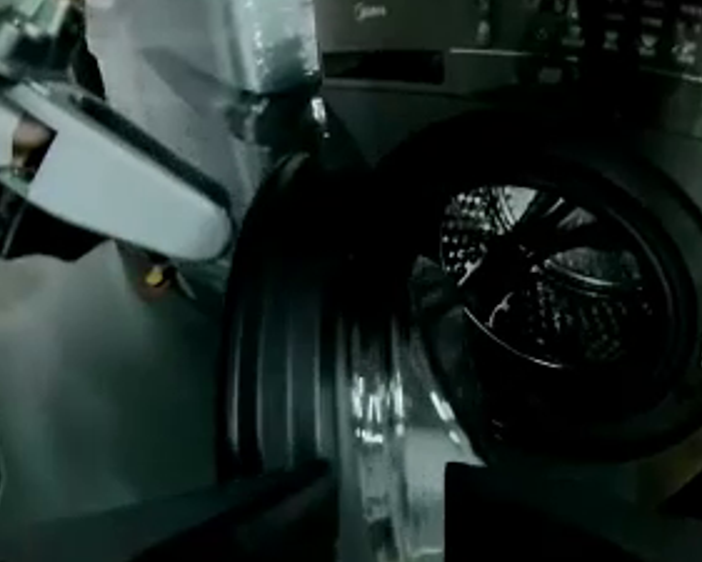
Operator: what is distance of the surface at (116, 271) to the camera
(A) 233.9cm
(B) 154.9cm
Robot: (B)
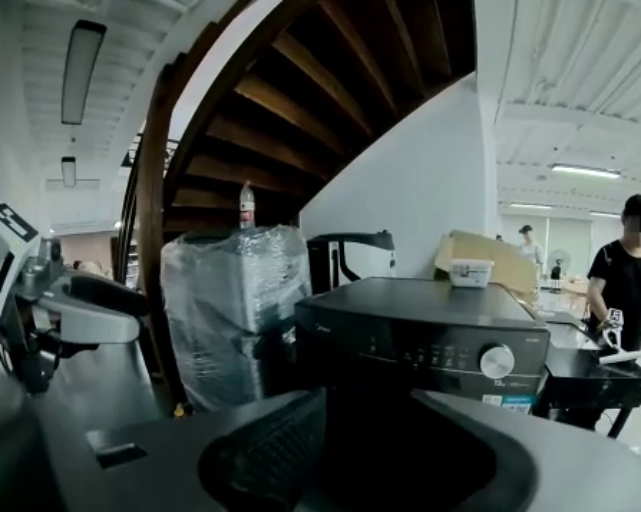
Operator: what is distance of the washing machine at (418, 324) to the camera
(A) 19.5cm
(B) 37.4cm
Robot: (B)
